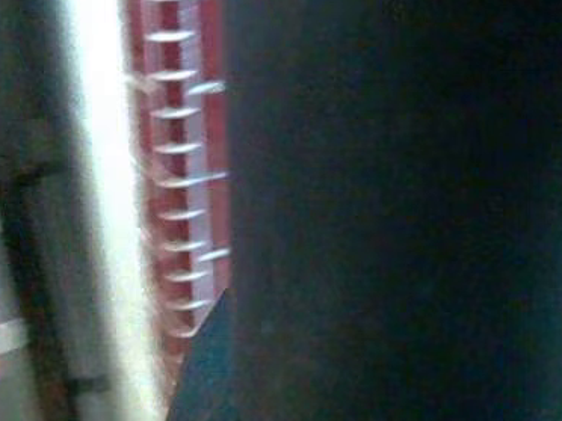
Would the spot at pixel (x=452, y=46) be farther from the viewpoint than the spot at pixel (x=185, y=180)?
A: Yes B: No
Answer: B: No
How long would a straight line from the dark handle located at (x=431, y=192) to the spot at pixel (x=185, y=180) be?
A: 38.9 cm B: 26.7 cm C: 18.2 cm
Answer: B: 26.7 cm
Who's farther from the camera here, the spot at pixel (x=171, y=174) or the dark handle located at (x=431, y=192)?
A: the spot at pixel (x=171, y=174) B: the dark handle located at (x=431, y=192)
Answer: A: the spot at pixel (x=171, y=174)
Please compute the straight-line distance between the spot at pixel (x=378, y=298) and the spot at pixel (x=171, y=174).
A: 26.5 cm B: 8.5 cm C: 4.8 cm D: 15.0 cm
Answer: A: 26.5 cm
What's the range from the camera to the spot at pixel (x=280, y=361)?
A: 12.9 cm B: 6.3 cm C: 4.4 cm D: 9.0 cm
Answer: B: 6.3 cm
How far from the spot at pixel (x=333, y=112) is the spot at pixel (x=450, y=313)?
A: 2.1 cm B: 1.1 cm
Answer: A: 2.1 cm
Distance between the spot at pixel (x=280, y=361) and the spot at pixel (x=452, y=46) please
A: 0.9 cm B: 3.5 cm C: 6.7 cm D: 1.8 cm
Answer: B: 3.5 cm
